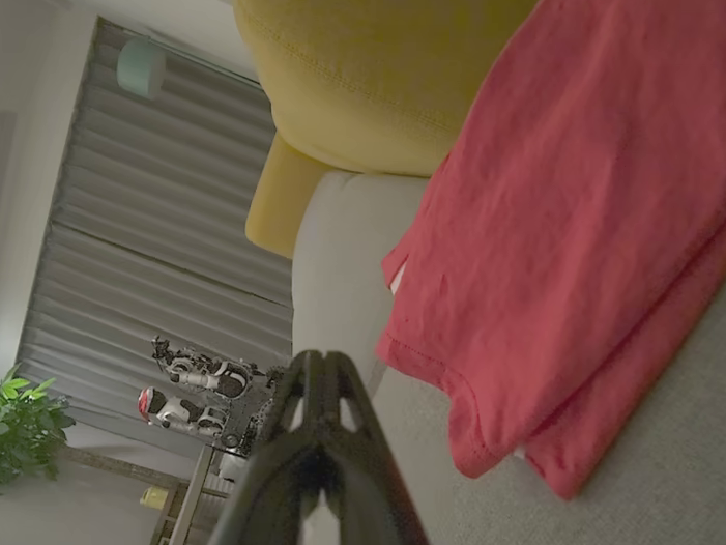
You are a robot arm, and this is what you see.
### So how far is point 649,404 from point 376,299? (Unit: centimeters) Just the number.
53.6

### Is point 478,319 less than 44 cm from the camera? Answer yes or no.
yes

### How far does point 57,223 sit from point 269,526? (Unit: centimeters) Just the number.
421.1

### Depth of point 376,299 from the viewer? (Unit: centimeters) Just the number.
72.0

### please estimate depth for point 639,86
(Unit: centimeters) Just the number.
19.9

